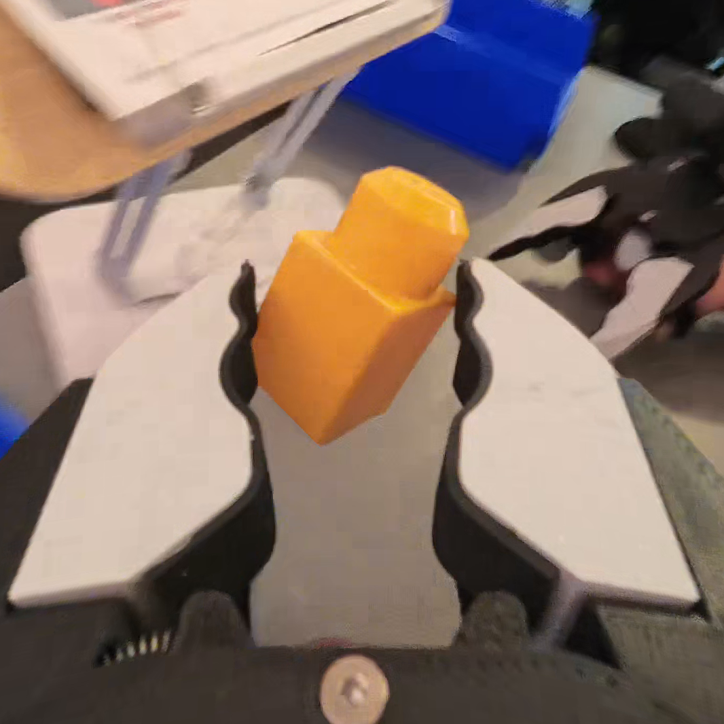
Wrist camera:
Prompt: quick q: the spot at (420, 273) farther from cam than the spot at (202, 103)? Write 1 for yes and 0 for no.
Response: 0

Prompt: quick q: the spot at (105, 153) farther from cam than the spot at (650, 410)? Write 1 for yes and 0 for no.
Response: 1

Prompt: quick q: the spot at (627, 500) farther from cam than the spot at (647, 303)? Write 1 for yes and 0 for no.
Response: 0

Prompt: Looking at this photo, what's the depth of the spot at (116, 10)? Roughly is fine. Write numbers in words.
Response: one hundred sixty-three millimetres

